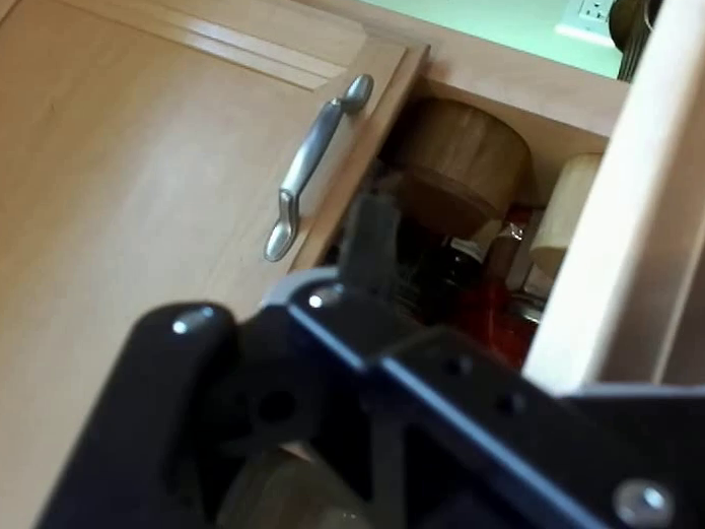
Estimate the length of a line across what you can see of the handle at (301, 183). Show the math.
Real size: about 12.2 cm
Opposite edges: (264, 255), (359, 75)
Apparent size = sqrt((359 - 264)^2 + (255 - 75)^2) = 204 px
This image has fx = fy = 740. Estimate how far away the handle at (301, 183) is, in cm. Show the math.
Distance = focal length * real size / apparent size = 740 * 12.2 / 204 = 44.3 cm
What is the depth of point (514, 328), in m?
0.590
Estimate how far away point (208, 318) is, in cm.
10.7
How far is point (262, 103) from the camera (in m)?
0.473
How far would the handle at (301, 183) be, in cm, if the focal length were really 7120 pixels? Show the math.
Distance = focal length * real size / apparent size = 7120 * 12.2 / 204 = 425.8 cm
